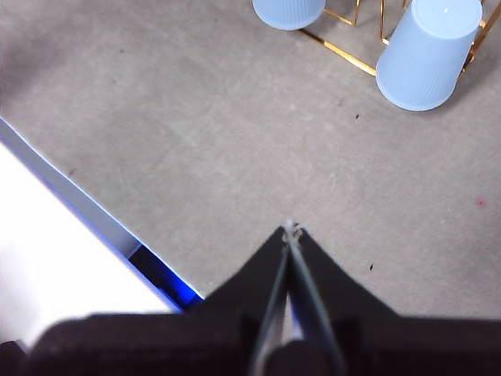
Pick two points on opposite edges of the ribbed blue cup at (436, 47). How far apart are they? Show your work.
True span ≈ 6.4 cm
Edge pixels: (397, 28), (463, 61)
Span in the image = sqrt((463 - 397)^2 + (61 - 28)^2) = 74 px
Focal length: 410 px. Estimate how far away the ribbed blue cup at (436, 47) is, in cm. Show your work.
Distance from the camera = focal length * true span / span in the image = 410 * 6.4 / 74 = 35.5 cm
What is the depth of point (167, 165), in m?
0.462
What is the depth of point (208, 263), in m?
0.429
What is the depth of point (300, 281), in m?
0.101
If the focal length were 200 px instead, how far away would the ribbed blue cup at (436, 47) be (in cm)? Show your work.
Distance from the camera = focal length * true span / span in the image = 200 * 6.4 / 74 = 17.3 cm
